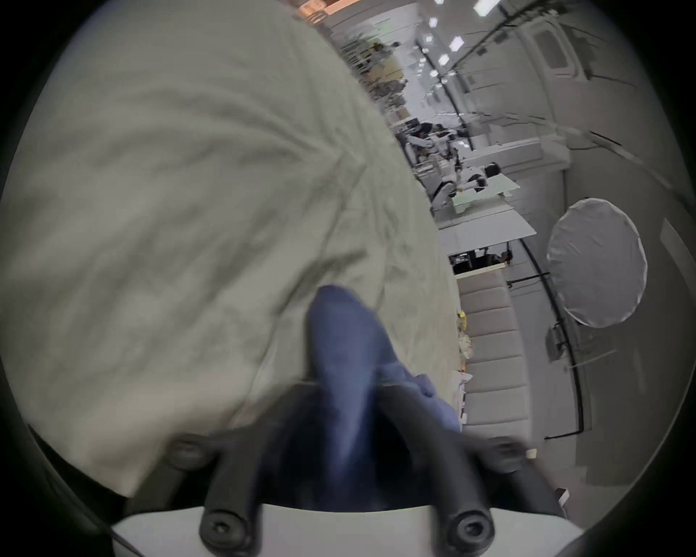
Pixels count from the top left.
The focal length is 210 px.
need distance the point at x=497, y=331 to the point at x=424, y=241
I need it in cm. Reply in plain English.
Between the point at x=497, y=331 and the point at x=424, y=241, the distance is 73.1 cm.

Has the point at x=442, y=178 got more than 600 cm of space between it and the camera? Write 1 for yes and 0 for no.
0

What's the camera depth reading for the point at x=497, y=331? I need it in cm. Reply in plain English.
The depth of the point at x=497, y=331 is 90.9 cm.

Which one is more distant from the lens: the point at x=233, y=343 or the point at x=424, y=241? Reply in plain English.
Of the point at x=233, y=343 and the point at x=424, y=241, the more distant from the viewpoint is the point at x=424, y=241.

